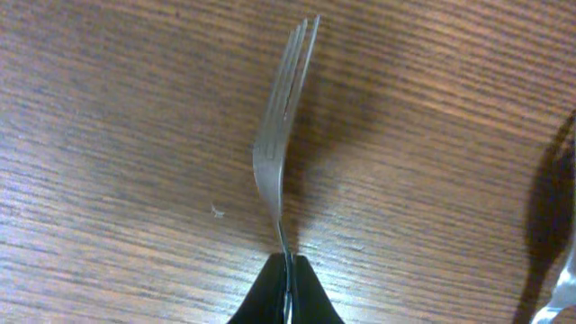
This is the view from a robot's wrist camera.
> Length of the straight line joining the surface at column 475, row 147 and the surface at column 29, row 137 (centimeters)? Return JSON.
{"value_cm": 14.8}
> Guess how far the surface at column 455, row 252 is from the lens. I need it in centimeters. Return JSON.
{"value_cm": 11.0}
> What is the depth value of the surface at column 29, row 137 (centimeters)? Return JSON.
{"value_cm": 9.1}
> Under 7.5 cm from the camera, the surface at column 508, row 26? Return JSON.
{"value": false}
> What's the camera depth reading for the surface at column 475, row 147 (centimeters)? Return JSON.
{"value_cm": 10.2}
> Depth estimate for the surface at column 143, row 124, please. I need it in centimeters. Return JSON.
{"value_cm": 9.3}
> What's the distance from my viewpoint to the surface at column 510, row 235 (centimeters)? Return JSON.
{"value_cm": 11.0}
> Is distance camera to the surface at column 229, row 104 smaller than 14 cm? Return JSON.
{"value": true}
